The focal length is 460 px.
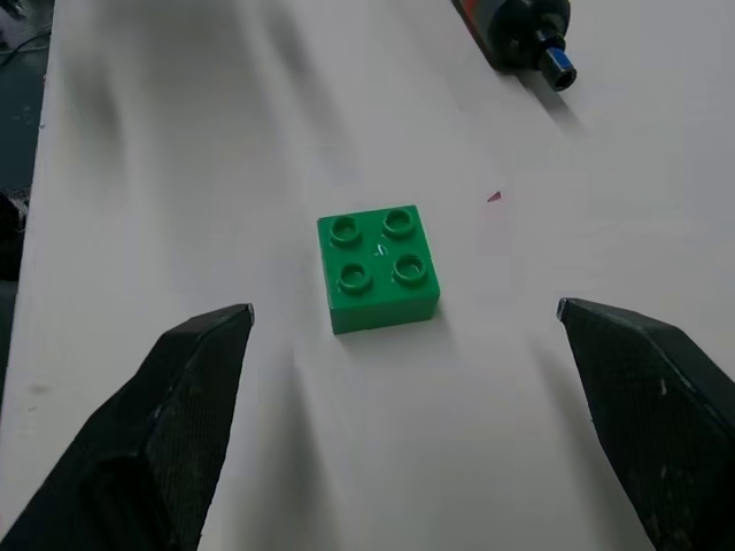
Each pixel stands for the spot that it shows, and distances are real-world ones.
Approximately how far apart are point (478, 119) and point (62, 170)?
0.17 meters

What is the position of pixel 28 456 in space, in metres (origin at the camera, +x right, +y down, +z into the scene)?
(-0.094, 0.050, 0.126)

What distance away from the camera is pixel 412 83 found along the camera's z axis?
198 millimetres

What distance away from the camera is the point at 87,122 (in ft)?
0.61

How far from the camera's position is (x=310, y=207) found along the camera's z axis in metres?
0.17

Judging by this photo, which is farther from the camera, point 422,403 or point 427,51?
point 427,51

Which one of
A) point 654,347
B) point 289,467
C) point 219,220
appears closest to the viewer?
point 654,347

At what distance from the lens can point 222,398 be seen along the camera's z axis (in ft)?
0.27

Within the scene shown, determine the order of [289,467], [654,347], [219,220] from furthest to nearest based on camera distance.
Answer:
[219,220] > [289,467] > [654,347]

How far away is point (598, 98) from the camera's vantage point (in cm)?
19.4

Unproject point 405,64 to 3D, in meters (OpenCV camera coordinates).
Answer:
(0.020, -0.095, 0.203)

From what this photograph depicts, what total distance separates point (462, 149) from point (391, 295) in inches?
3.24

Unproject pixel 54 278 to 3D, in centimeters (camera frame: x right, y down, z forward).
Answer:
(-10.4, 0.1, 15.3)

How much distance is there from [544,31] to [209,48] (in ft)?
0.48

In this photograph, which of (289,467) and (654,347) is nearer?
(654,347)

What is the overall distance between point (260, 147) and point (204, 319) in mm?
110

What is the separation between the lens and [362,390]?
13.6 cm

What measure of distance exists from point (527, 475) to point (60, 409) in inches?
5.33

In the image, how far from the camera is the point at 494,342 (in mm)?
142

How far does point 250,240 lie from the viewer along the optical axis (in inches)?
6.27

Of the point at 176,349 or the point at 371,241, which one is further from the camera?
the point at 371,241

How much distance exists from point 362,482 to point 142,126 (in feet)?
0.52

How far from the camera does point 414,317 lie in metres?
0.14
